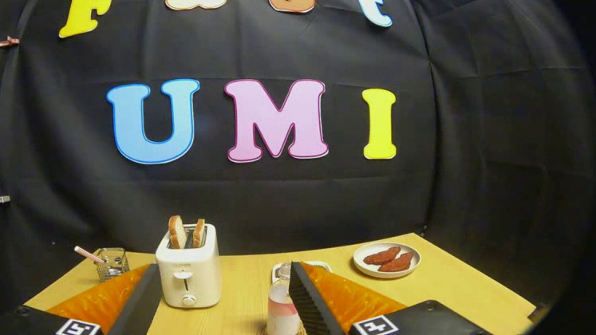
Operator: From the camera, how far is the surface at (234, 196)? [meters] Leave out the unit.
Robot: 0.816
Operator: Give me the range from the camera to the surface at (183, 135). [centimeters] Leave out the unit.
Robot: 74.4
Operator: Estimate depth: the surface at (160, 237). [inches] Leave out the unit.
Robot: 29.3
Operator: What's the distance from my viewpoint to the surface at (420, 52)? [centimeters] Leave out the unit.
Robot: 105.9
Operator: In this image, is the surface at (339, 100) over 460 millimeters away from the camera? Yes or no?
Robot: yes
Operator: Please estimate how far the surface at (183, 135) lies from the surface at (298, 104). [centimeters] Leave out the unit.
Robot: 39.9
